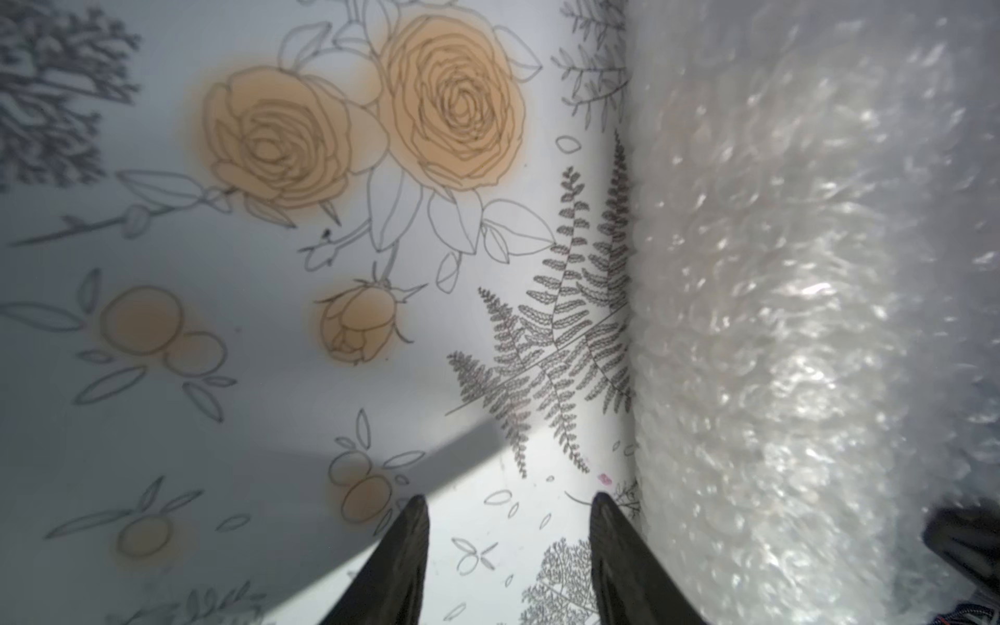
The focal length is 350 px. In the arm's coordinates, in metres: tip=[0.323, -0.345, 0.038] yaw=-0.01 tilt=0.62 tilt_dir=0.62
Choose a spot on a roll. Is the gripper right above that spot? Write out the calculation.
Roll: pixel (800, 336)
Going straight down, the gripper lands at: (479, 480)
Offset right in the image: about 0.053 m
Offset up in the image: about 0.046 m
Image right, in the arm's axes = (cos(yaw), sin(yaw)) = (cos(-0.01), sin(-0.01)) = (1.000, -0.010)
Image up, in the arm's axes = (-sin(yaw), cos(yaw)) = (0.010, 1.000)
Move = offset right * image right + offset up * image up = 0.053 * (1.000, -0.010) + 0.046 * (0.010, 1.000) = (0.053, 0.045) m
Goal = tip + move = (0.323, -0.345) + (0.053, 0.045) = (0.376, -0.300) m
Distance to move = sqrt(0.053^2 + 0.045^2) = 0.070 m
Lined up (within 0.02 m)? 0.070 >= 0.02, so no
